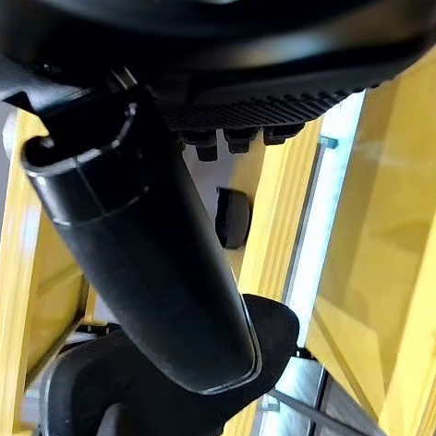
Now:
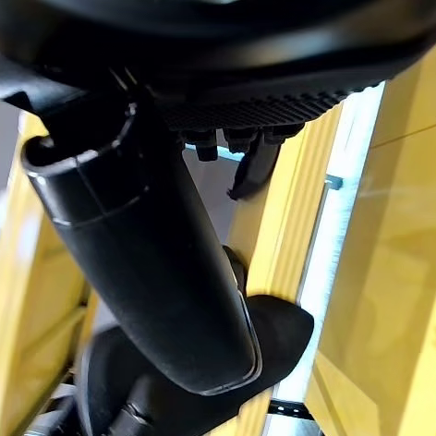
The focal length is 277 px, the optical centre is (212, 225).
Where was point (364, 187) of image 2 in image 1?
[359, 141]
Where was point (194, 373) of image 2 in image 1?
on the gripper
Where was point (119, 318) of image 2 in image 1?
on the gripper
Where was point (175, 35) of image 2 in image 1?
on the gripper
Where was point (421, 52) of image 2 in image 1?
on the gripper
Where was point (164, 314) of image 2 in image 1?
on the gripper
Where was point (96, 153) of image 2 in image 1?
on the gripper
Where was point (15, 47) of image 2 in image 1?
on the gripper
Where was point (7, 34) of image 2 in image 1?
on the gripper
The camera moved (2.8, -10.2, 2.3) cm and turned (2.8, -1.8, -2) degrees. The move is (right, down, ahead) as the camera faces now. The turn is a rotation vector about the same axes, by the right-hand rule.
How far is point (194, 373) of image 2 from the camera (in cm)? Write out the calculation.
Match in image 1: it moves with the camera, so can't triangulate
Estimated depth ≈ 8.3 cm
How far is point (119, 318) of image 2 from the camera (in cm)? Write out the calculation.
Match in image 1: it moves with the camera, so can't triangulate
Estimated depth ≈ 7.2 cm
